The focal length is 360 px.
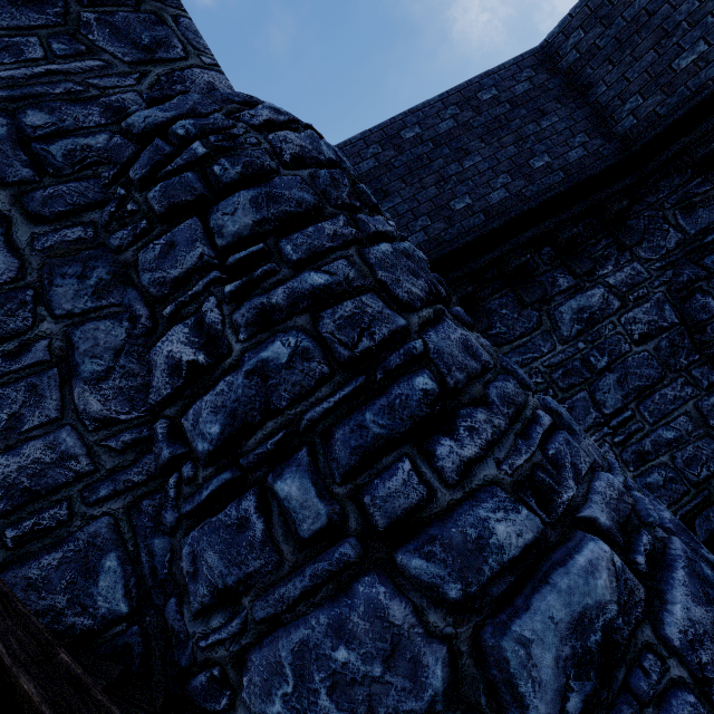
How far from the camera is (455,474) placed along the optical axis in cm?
197

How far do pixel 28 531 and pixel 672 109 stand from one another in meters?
8.84

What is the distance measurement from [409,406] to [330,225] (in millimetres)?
1527

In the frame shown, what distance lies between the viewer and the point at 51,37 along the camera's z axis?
126 inches

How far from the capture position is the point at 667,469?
17.3 ft

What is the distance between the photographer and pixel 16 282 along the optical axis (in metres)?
2.46

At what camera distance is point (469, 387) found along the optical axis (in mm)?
2324

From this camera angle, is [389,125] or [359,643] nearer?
[359,643]

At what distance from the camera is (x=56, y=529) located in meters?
2.07

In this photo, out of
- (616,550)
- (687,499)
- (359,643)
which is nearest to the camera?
(359,643)

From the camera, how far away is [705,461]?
5285 mm

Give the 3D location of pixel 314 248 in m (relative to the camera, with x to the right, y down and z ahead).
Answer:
(-0.31, -0.79, 2.59)

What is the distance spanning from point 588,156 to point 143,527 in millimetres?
7533

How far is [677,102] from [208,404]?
7.74 meters

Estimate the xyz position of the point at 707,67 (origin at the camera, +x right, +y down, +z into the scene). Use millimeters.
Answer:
(5025, -4147, 5113)

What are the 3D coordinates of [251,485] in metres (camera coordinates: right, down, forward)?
(-0.61, 0.74, 2.05)

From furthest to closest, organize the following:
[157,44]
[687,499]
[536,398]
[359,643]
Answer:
[687,499]
[157,44]
[536,398]
[359,643]

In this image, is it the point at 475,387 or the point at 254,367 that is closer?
the point at 254,367

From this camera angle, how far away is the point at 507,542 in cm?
178

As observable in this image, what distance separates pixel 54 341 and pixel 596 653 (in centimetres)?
352

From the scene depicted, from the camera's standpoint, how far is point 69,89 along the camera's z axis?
10.0ft

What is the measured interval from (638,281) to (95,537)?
7.58m

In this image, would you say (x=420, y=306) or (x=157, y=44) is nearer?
(x=420, y=306)
